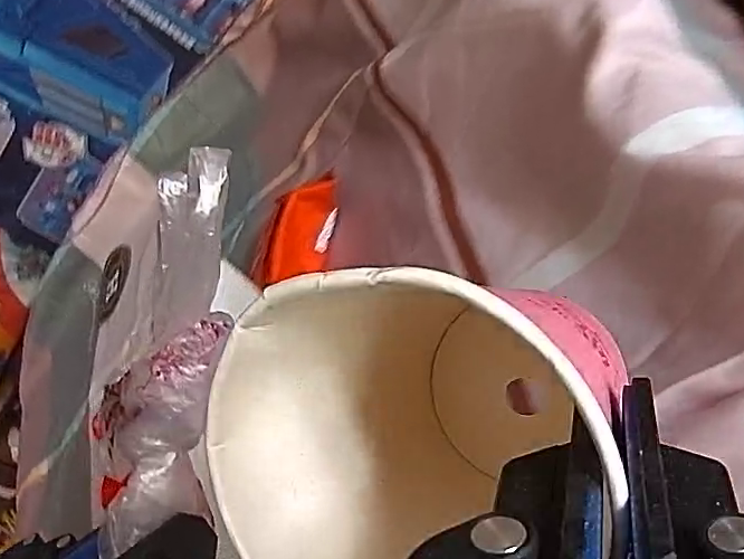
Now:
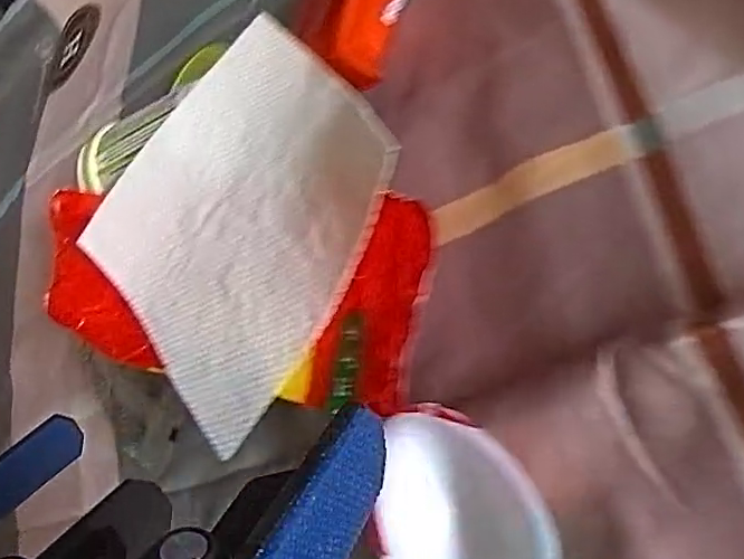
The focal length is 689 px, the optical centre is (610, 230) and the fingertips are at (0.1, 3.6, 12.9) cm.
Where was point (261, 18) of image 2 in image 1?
[225, 258]
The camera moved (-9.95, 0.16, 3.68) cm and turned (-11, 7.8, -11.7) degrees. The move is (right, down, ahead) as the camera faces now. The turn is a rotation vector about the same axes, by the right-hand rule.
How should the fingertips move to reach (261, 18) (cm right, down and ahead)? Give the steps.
Same point in image 1: (225, 258)
Lens distortion: too large to triangulate
Depth by eye: about 26.4 cm
Right of the camera: about -15.3 cm
Down from the camera: about -9.3 cm
Offset = (right, down, depth) - fingertips = (-15.3, -9.3, 26.4) - (0.1, 3.6, 12.9) = (-15.4, -12.9, 13.5) cm
If I closed now, would that point be between the fingertips? no
